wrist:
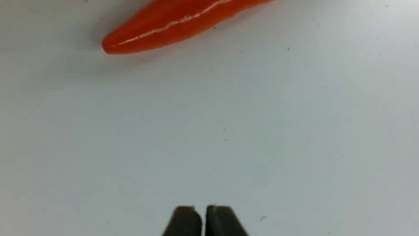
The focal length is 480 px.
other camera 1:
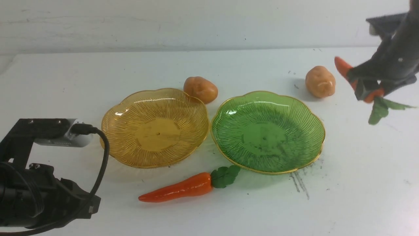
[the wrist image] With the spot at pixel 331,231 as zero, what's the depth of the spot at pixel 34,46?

roughly -1.8 inches

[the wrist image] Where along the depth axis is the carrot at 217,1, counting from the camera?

roughly 10.6 inches

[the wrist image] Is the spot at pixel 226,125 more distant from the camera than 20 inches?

no

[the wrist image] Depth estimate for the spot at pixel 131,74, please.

roughly 10.8 inches

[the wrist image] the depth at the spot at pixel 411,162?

roughly 13.0 inches

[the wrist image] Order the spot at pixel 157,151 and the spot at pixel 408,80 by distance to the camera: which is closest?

the spot at pixel 157,151

